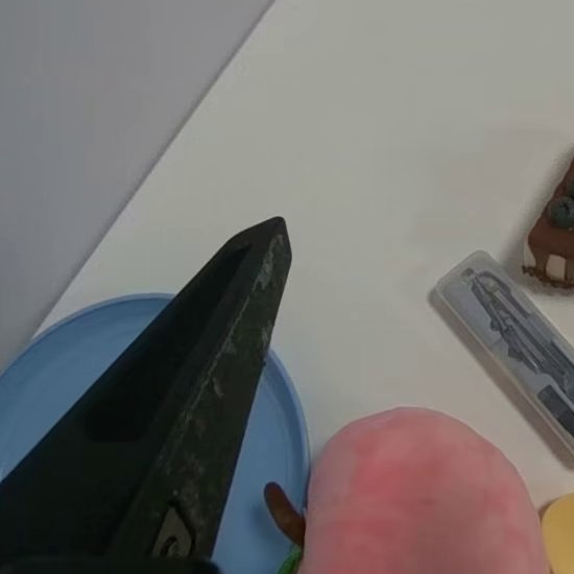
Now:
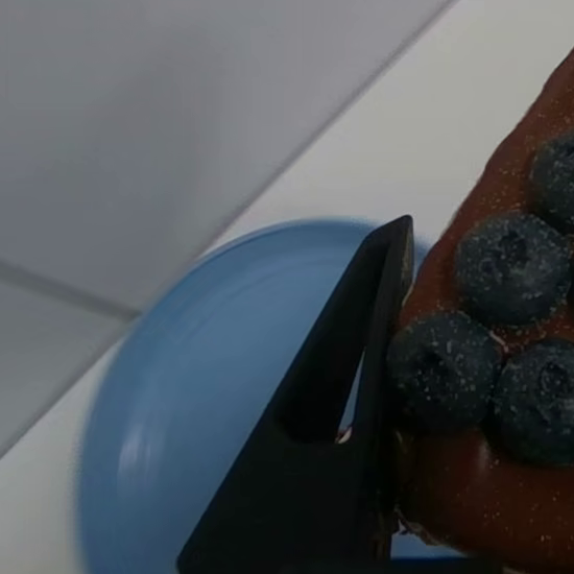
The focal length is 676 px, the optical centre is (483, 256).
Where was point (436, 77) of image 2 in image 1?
[202, 167]
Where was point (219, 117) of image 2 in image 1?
[18, 234]
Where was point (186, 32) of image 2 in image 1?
out of view
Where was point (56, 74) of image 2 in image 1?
out of view
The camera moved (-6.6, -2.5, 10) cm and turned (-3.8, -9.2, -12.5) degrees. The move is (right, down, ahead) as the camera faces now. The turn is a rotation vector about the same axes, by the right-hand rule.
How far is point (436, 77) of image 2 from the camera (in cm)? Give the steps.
Same point in image 1: (202, 167)
Lens distortion: small
With the camera's turn undone = (202, 167) rotated by (3.8, 9.2, 12.5) degrees = (348, 81)
Disparity in x = 348 - 436 = -88 px
Pixels from centre = 348 - 483 = -135 px
Depth = (focal length × move right - pixels from centre × move ahead) / disparity = (676 × (-6.6) - (-135) × 10) / (-88) = (-4461.6 - (-1350)) / (-88) = -3111.6 / (-88) = 35.4 cm
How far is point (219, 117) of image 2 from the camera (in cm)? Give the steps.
Same point in image 1: (18, 234)
Lens distortion: too large to triangulate
Depth by eye ≈ 30.6 cm
